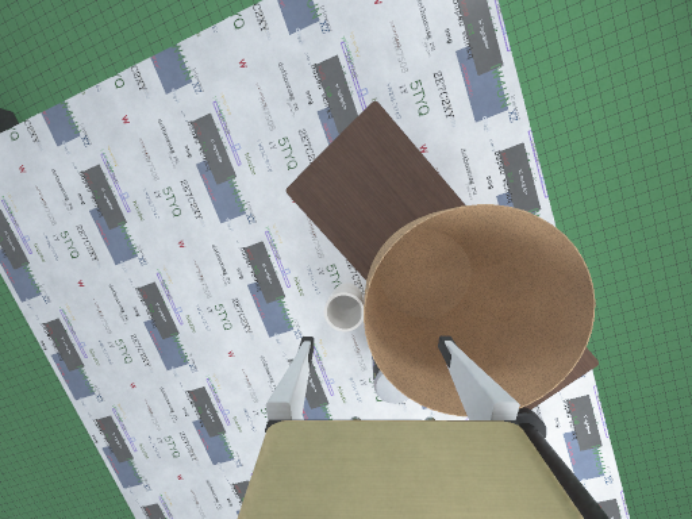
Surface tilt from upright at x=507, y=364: 3 degrees
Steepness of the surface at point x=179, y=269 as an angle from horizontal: 0 degrees
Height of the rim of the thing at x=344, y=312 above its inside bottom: 8 cm
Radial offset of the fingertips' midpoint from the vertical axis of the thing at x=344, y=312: 7 cm
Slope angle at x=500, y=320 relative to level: 80 degrees
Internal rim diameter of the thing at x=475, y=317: 24 cm
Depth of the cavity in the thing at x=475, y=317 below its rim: 21 cm
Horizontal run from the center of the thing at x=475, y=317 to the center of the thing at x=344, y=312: 16 cm
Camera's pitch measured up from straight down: 9 degrees
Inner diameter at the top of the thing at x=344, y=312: 6 cm
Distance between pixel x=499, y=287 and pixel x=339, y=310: 29 cm
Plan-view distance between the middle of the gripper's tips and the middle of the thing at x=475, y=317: 11 cm
